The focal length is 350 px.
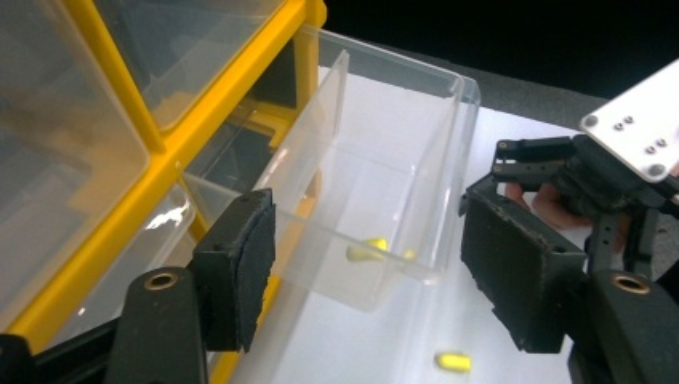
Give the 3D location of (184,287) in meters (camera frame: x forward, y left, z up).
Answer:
(0.061, 0.027, -0.017)

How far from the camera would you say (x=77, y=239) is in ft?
0.323

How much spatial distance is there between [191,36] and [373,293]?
0.131 metres

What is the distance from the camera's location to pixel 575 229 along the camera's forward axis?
311 mm

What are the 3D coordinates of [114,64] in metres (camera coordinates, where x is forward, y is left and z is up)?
(0.091, 0.059, 0.034)

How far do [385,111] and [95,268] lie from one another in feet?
0.579

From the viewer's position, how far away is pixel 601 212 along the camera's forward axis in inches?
9.88

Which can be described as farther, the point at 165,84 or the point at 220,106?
the point at 220,106

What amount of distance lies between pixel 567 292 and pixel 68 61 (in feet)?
0.401

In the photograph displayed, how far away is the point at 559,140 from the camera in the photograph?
0.278m

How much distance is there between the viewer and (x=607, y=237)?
0.801 ft

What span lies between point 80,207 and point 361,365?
0.248 metres

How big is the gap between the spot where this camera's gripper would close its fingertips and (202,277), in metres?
0.059

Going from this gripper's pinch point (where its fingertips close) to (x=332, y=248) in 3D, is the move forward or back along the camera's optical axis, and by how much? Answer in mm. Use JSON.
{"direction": "forward", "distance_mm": 28}

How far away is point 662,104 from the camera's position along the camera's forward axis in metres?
0.211

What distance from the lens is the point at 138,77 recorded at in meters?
0.104

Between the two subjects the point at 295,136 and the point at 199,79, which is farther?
the point at 295,136

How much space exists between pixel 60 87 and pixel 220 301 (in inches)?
2.52

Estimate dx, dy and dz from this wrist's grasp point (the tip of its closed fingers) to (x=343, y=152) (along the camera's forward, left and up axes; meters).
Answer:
(0.145, 0.007, 0.037)

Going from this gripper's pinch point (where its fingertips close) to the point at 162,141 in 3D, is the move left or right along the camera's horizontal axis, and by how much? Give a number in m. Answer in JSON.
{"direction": "left", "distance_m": 0.071}

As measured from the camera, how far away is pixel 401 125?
0.230 m

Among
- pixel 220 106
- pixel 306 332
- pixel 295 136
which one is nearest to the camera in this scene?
pixel 220 106

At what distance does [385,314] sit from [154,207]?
0.778ft

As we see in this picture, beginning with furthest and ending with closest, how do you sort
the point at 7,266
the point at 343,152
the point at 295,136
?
1. the point at 343,152
2. the point at 295,136
3. the point at 7,266

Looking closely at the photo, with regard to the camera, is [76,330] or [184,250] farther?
[184,250]

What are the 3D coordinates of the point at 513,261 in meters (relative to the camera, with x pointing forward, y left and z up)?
(0.079, -0.040, -0.016)

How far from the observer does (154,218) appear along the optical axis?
0.402 feet
